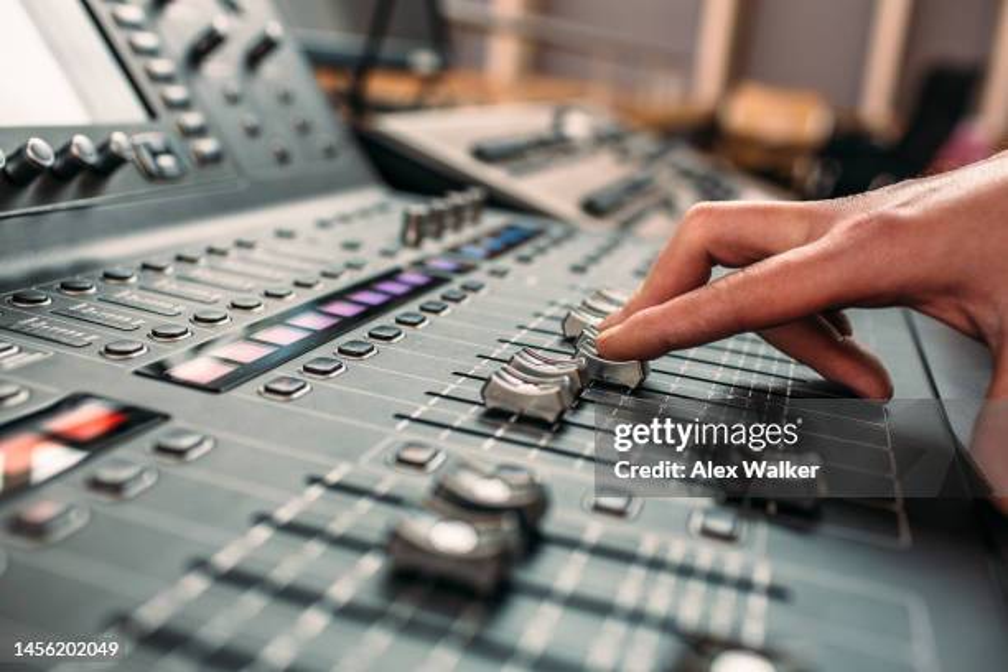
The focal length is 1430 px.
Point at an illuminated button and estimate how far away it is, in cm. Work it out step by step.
Position in the image: (48, 521)
Edge pixels: (10, 524), (86, 516)
Size in pixels = √((86 - 10)² + (524 - 516)²) = 76 px
Real size ≈ 1.4 cm
Distance = focal length · real size / size in pixels = 1430 · 1.4 / 76 = 26.3 cm
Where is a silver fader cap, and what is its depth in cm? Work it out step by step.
Position in the image: (452, 550)
Edge pixels: (389, 537), (509, 562)
Size in pixels = √((509 - 389)² + (562 - 537)²) = 123 px
Real size ≈ 2.2 cm
Distance = focal length · real size / size in pixels = 1430 · 2.2 / 123 = 25.6 cm
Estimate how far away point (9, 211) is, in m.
0.348
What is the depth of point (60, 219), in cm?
35.9
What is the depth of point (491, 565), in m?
0.250
